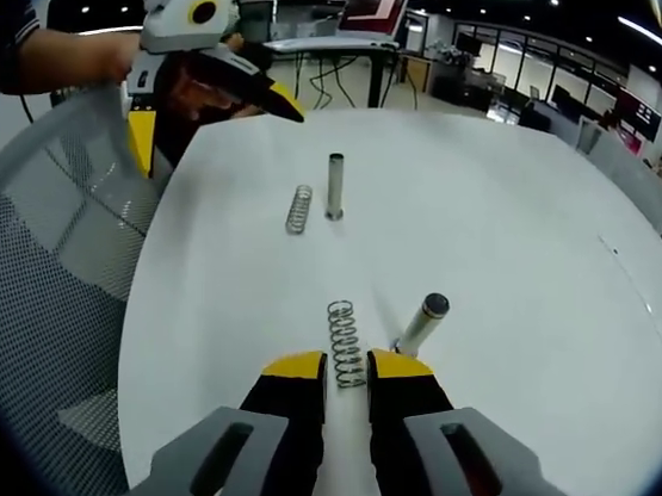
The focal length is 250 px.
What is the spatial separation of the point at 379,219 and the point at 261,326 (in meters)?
0.135

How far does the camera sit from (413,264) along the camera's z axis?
186mm

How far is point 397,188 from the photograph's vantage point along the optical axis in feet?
0.846

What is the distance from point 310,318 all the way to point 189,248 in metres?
0.123

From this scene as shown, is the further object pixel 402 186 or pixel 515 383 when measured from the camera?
pixel 402 186

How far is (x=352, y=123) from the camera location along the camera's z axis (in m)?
0.406

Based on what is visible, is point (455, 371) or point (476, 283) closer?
point (455, 371)

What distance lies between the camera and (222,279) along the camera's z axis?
171 mm

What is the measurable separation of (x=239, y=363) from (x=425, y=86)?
501.1 centimetres

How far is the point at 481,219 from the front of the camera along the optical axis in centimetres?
22.7

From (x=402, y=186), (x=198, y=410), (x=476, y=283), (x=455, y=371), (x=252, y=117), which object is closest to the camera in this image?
(x=198, y=410)

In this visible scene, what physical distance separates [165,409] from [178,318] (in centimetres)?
6.4

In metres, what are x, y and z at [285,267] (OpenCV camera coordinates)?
(-0.033, 0.014, 0.181)

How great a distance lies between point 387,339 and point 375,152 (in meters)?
0.258

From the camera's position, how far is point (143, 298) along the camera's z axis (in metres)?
0.154

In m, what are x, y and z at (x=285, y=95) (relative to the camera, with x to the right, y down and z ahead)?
(-0.044, -0.144, 0.207)

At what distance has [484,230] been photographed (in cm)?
21.6

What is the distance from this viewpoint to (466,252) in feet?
0.641

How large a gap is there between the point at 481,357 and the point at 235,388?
0.150 m

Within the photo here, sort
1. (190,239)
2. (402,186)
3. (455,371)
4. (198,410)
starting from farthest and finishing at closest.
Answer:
1. (402,186)
2. (190,239)
3. (455,371)
4. (198,410)

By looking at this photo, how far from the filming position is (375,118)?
43.5 centimetres

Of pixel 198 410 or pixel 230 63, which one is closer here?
pixel 198 410

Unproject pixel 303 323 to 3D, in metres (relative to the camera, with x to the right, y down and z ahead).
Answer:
(-0.017, 0.047, 0.150)
